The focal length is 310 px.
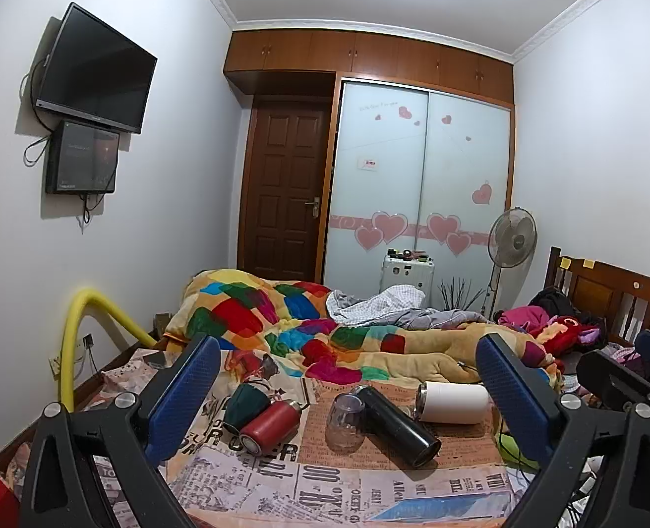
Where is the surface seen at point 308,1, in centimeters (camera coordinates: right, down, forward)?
(-17.9, -203.0, 172.0)

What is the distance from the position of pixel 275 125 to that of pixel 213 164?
850 millimetres

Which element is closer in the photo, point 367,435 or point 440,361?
point 367,435

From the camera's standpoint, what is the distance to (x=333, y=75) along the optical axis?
220.1 cm

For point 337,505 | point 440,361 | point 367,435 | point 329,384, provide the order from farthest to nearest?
1. point 440,361
2. point 329,384
3. point 367,435
4. point 337,505

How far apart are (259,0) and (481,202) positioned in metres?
2.495

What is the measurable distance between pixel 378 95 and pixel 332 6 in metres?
0.873

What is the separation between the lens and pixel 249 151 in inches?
116.97

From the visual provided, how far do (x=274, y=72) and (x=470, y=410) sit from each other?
269.4 cm

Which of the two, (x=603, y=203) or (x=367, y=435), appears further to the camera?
(x=603, y=203)

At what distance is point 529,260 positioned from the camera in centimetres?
189.4

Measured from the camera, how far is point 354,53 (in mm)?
2095

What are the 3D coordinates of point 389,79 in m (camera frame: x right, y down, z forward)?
(0.507, -1.500, 2.116)

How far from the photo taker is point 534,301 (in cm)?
147.9

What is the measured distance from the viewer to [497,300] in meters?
2.318

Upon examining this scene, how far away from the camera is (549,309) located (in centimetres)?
127.9

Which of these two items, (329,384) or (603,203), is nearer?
(329,384)

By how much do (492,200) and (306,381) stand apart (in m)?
2.223

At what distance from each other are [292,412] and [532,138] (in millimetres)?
2458

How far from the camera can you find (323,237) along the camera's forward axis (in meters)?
2.414

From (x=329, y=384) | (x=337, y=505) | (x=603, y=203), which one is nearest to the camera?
(x=337, y=505)

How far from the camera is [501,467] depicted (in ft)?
1.264

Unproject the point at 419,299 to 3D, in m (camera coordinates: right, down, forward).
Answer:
(0.436, 0.169, 1.368)
